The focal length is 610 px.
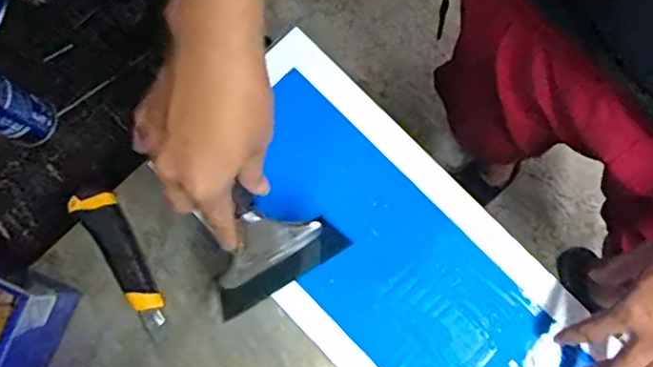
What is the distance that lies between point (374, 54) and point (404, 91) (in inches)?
4.46

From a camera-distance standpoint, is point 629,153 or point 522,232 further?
point 522,232

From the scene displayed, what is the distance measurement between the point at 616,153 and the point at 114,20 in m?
0.657

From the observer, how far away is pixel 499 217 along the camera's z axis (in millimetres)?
1348

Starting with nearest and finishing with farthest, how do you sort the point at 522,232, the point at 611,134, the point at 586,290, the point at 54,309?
the point at 611,134 → the point at 54,309 → the point at 586,290 → the point at 522,232

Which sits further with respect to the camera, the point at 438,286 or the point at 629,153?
the point at 438,286

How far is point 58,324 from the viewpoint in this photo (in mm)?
577

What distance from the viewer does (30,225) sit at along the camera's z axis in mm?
805

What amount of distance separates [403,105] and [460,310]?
0.873m

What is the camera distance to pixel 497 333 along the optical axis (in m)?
0.562

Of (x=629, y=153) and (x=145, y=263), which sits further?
(x=145, y=263)

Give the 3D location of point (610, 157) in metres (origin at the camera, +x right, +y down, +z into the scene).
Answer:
(0.241, -0.022, 0.508)

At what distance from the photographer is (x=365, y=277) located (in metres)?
0.581

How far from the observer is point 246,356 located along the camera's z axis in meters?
0.584

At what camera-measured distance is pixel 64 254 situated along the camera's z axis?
23.79 inches

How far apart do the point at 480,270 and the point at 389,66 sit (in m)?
0.906

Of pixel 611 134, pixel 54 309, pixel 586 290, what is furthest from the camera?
pixel 586 290

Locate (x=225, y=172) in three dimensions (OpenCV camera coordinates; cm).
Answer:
(-6.3, -0.7, 38.8)

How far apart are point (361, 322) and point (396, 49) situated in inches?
37.68

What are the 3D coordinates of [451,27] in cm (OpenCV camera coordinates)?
(27.9, -34.9, 135.1)

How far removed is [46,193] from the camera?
2.678ft

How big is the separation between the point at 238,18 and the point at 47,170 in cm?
55.8

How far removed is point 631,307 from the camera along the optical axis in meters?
0.446
